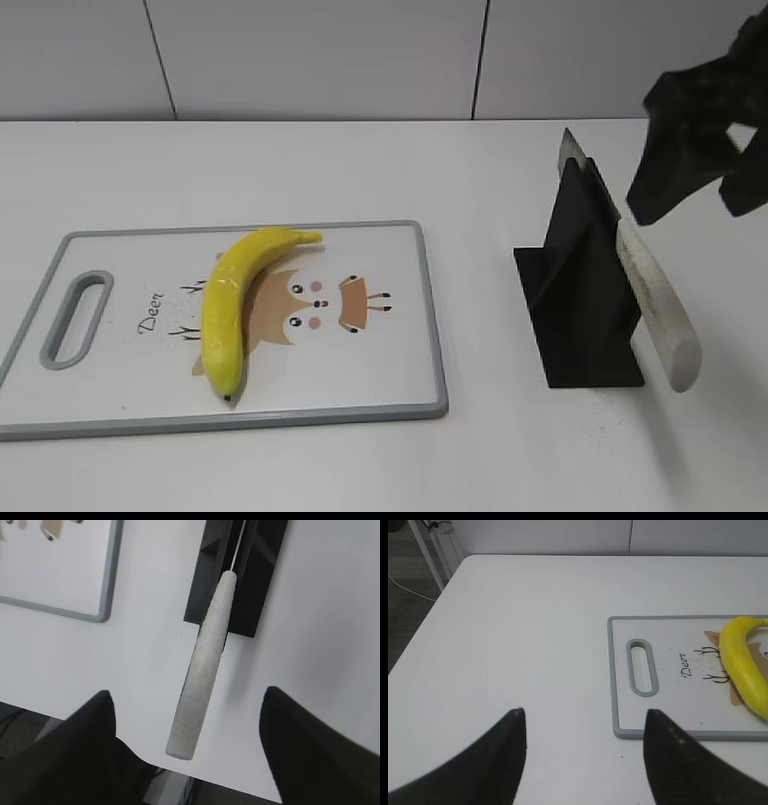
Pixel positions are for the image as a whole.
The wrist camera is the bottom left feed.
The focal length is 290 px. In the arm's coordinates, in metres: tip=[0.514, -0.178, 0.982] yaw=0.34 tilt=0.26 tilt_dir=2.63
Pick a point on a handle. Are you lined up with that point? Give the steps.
Handle: pixel (201, 669)
Where the gripper would land: (203, 671)
Gap right in the image ≈ -0.002 m
Gap up in the image ≈ 0.002 m
Image right, in the arm's axes = (cos(yaw), sin(yaw)) = (cos(0.34), sin(0.34)) = (0.943, 0.333)
Image up, in the arm's axes = (-sin(yaw), cos(yaw)) = (-0.333, 0.943)
Move = gap right × image right + gap up × image up = -0.002 × (0.943, 0.333) + 0.002 × (-0.333, 0.943) = (-0.003, 0.001) m
New position = tip + move = (0.514, -0.178) + (-0.003, 0.001) = (0.511, -0.177) m
Length of the move = √((-0.003)² + 0.001²) = 0.003 m
Lined up (within 0.02 m)? 0.003 < 0.02, so yes
